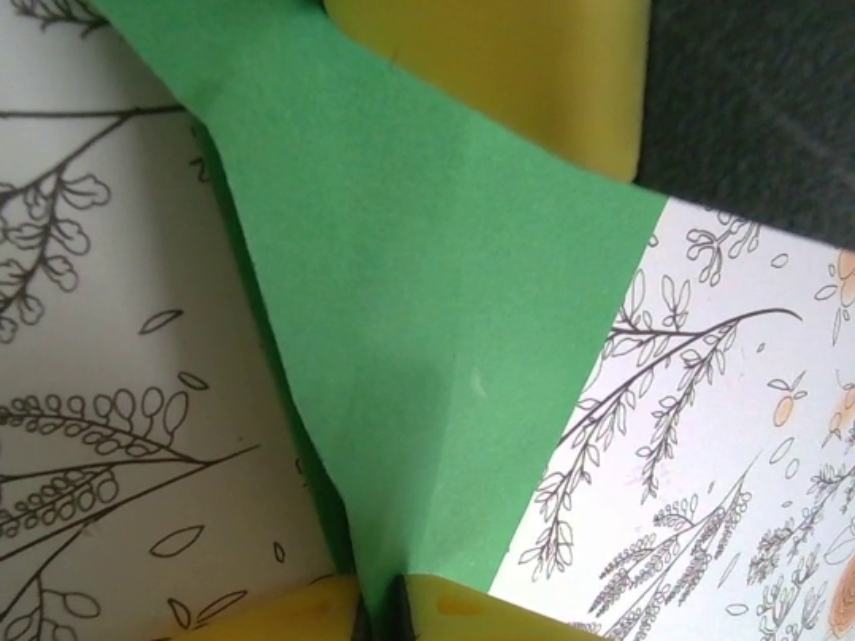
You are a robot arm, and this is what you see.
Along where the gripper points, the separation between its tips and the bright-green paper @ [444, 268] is 1.3 cm.
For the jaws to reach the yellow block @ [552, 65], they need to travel 1.2 cm to the right, 7.3 cm up and 1.9 cm back.
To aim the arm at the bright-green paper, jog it 0.8 cm to the right and 4.8 cm up.
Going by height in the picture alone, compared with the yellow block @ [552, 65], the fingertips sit lower.
